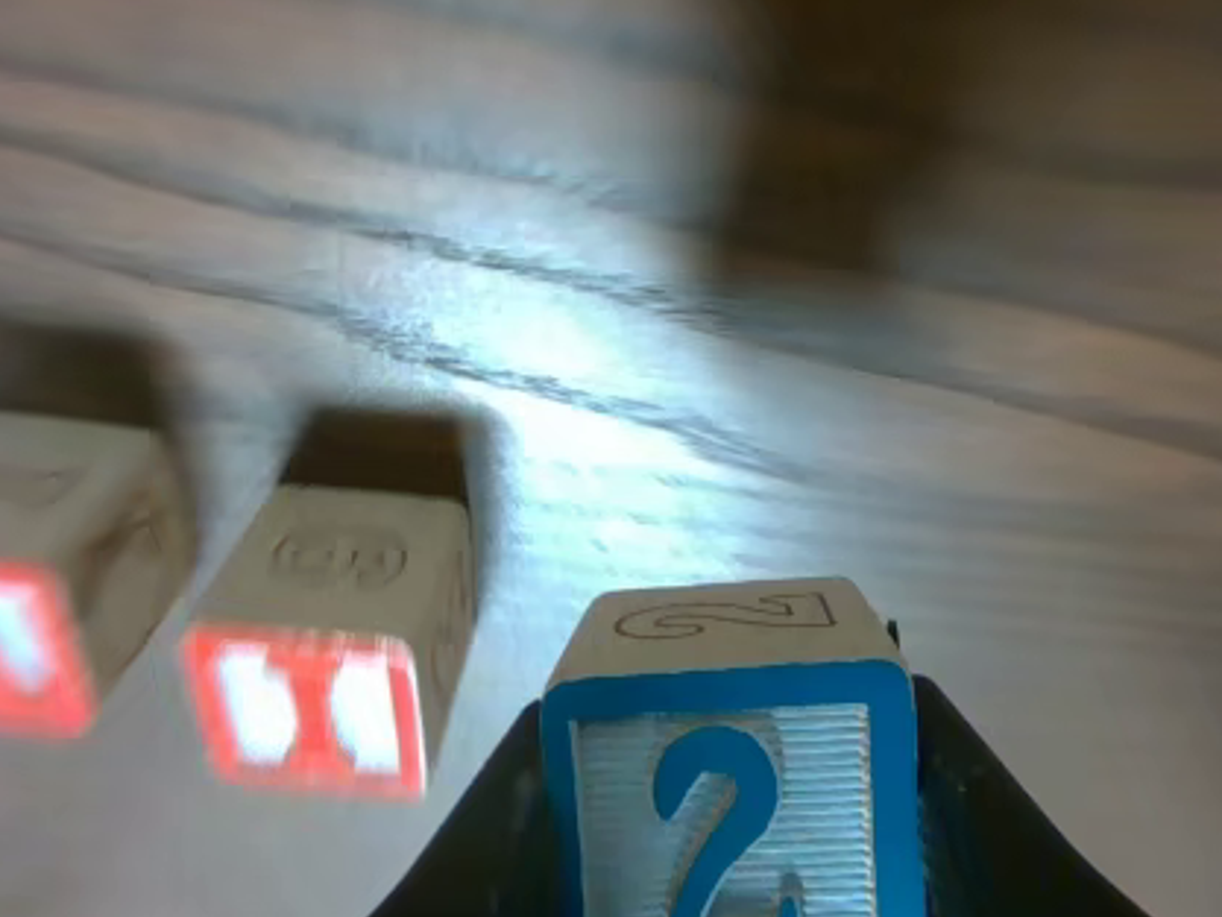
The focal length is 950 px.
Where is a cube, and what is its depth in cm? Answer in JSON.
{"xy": [332, 622], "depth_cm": 12.2}
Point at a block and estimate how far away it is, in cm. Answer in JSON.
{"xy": [728, 701], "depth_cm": 7.7}
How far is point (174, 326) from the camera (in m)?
0.129
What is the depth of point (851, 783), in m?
0.077
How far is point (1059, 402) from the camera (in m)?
0.132
